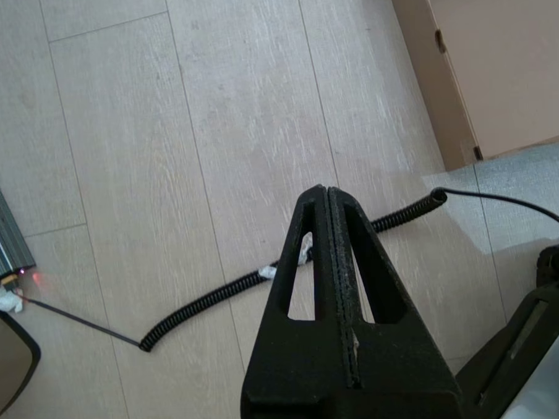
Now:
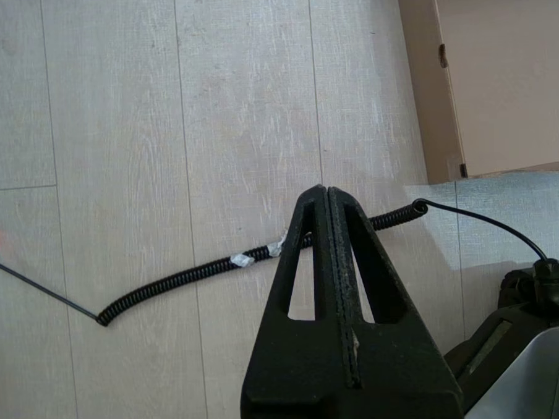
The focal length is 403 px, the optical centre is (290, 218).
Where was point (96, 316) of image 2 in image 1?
[138, 343]
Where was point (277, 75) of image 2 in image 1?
[280, 86]
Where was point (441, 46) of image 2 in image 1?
[437, 31]
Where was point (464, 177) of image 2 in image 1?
[480, 159]
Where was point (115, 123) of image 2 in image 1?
[132, 157]
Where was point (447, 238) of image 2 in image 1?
[473, 223]
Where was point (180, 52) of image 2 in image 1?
[184, 79]
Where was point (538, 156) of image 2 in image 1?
[558, 125]
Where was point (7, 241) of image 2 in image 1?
[49, 282]
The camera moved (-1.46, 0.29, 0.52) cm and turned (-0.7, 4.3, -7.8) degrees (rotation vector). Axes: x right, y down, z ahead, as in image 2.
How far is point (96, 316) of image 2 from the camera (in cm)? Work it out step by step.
Match in image 1: (138, 343)
Lens distortion: small
Without the rotation = (138, 343) rotated by (0.7, -4.3, 7.8) degrees = (87, 317)
Parallax in x = 87 - 96 = -9 px, too small to triangulate
Depth ≈ 62.4 cm
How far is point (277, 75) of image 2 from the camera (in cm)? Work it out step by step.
Match in image 1: (280, 86)
Lens distortion: small
Without the rotation = (280, 86) rotated by (0.7, -4.3, 7.8) degrees = (268, 78)
Parallax in x = 268 - 277 = -9 px, too small to triangulate
Depth ≈ 62.3 cm
